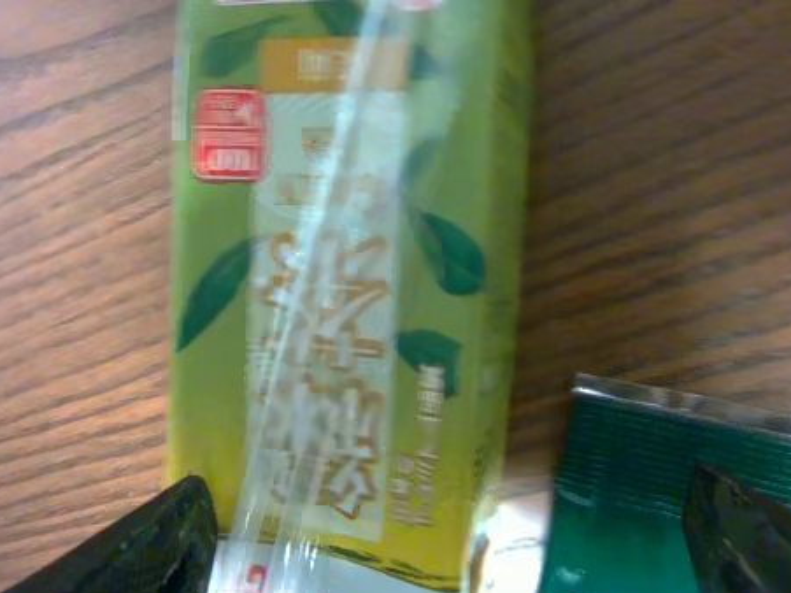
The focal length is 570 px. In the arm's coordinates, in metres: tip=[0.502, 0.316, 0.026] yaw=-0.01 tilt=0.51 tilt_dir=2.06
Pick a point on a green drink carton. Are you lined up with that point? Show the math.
Green drink carton: at (346, 283)
Going straight down, the gripper lands at: (435, 522)
Gap right in the image ≈ -0.012 m
Gap up in the image ≈ 0.040 m
Image right, in the arm's axes = (cos(yaw), sin(yaw)) = (cos(-0.01), sin(-0.01)) = (1.000, -0.010)
Image up, in the arm's axes = (-sin(yaw), cos(yaw)) = (0.010, 1.000)
Move = gap right × image right + gap up × image up = -0.012 × (1.000, -0.010) + 0.040 × (0.010, 1.000) = (-0.012, 0.040) m
New position = tip + move = (0.502, 0.316) + (-0.012, 0.040) = (0.490, 0.356) m
Length of the move = √((-0.012)² + 0.040²) = 0.042 m
Lined up (within 0.02 m)? 0.042 ≥ 0.02, so no
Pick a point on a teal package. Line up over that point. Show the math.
Teal package: at (632, 502)
Going straight down, the gripper lands at: (435, 522)
Gap right in the image ≈ 0.033 m
Gap up in the image ≈ -0.003 m
Image right, in the arm's axes = (cos(yaw), sin(yaw)) = (cos(-0.01), sin(-0.01)) = (1.000, -0.010)
Image up, in the arm's axes = (-sin(yaw), cos(yaw)) = (0.010, 1.000)
Move = gap right × image right + gap up × image up = 0.033 × (1.000, -0.010) + (-0.003) × (0.010, 1.000) = (0.033, -0.003) m
New position = tip + move = (0.502, 0.316) + (0.033, -0.003) = (0.535, 0.313) m
Length of the move = √(0.033² + (-0.003)²) = 0.033 m
Lined up already (within 0.02 m)? 0.033 ≥ 0.02, so no
